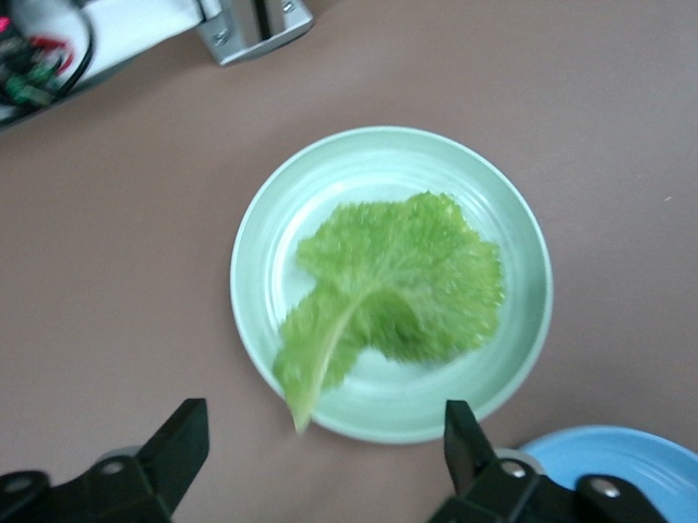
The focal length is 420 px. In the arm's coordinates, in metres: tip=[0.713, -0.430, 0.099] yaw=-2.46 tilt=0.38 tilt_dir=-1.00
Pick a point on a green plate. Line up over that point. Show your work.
Green plate: pixel (388, 402)
Going straight down, the gripper lands at: (329, 415)
Gap right in the picture ~ 0.036 m
Gap up in the picture ~ 0.006 m
Picture right, in the arm's axes = (cos(yaw), sin(yaw)) = (cos(-2.46), sin(-2.46)) = (-0.777, -0.630)
Picture up, in the arm's axes = (-sin(yaw), cos(yaw)) = (0.630, -0.777)
Move = gap right * picture right + gap up * picture up = 0.036 * (-0.777, -0.630) + 0.006 * (0.630, -0.777) = (-0.024, -0.027) m
New position = tip + move = (0.713, -0.430) + (-0.024, -0.027) = (0.689, -0.457) m
Distance to move = sqrt((-0.024)**2 + (-0.027)**2) = 0.036 m
Lined up before the move (within 0.02 m)? 0.036 >= 0.02, so no
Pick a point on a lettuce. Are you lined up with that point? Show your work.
Lettuce: pixel (408, 280)
Going straight down, the gripper lands at: (329, 415)
Gap right in the picture ~ 0.048 m
Gap up in the picture ~ 0.077 m
Picture right, in the arm's axes = (cos(yaw), sin(yaw)) = (cos(-2.46), sin(-2.46)) = (-0.777, -0.630)
Picture up, in the arm's axes = (-sin(yaw), cos(yaw)) = (0.630, -0.777)
Move = gap right * picture right + gap up * picture up = 0.048 * (-0.777, -0.630) + 0.077 * (0.630, -0.777) = (0.011, -0.090) m
New position = tip + move = (0.713, -0.430) + (0.011, -0.090) = (0.724, -0.520) m
Distance to move = sqrt(0.011**2 + (-0.090)**2) = 0.091 m
Lined up (within 0.02 m)? 0.091 >= 0.02, so no
